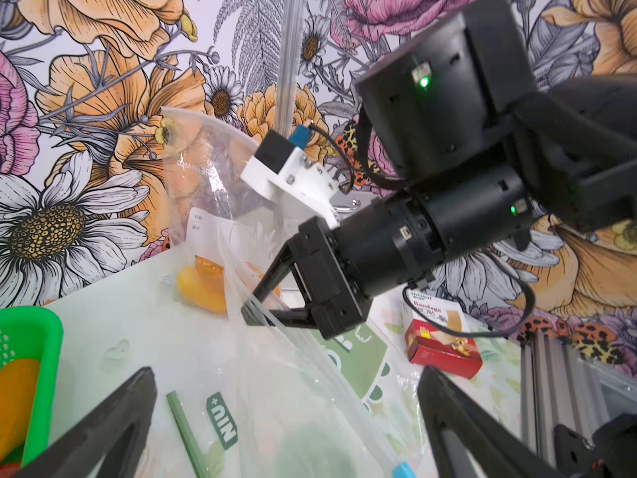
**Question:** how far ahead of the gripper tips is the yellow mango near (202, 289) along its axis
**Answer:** approx. 33.0 centimetres

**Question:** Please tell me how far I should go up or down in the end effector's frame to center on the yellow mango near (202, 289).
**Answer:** down: 22.2 centimetres

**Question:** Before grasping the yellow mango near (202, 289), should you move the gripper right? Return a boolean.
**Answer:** false

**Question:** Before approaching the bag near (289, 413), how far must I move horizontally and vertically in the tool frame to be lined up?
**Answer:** left: 0.2 centimetres, down: 30.2 centimetres

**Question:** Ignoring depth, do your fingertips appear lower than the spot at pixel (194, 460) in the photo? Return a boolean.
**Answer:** false

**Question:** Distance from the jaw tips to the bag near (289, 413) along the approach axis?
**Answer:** approx. 16.9 centimetres

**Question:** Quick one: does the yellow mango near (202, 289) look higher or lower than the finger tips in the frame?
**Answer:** higher

